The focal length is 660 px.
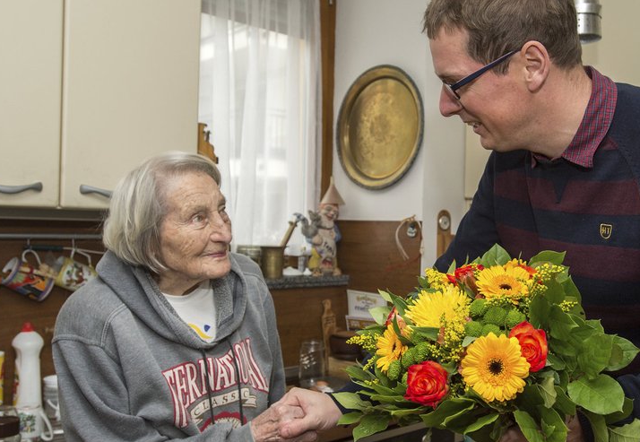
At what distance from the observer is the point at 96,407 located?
1374 millimetres

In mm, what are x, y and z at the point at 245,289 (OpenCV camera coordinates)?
(-190, 175, 1700)

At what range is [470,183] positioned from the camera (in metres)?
2.82

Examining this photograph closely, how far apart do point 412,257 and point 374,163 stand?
1.56 feet

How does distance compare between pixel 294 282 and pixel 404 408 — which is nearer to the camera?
pixel 404 408

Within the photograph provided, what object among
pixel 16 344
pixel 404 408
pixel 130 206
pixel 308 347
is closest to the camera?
pixel 404 408

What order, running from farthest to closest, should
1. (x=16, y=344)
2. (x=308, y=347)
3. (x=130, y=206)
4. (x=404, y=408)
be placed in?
(x=308, y=347) → (x=16, y=344) → (x=130, y=206) → (x=404, y=408)

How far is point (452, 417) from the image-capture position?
0.89m

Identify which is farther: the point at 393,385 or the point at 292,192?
the point at 292,192

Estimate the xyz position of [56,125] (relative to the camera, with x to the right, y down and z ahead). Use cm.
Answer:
(-69, -25, 181)

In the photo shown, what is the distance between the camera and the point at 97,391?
4.61 feet

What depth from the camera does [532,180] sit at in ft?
3.96

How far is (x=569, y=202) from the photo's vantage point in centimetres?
112

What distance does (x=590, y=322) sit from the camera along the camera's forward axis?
92 centimetres

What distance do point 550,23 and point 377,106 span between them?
5.98 ft

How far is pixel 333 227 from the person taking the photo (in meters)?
2.91

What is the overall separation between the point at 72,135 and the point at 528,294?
4.46ft

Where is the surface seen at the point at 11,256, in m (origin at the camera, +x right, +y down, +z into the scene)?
(-0.95, 0.11, 2.11)

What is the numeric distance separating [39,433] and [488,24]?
167cm

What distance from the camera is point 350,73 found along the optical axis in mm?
3031

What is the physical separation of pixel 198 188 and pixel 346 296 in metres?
1.46

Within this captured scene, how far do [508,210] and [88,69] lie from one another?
1215mm

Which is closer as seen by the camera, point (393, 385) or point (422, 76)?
point (393, 385)
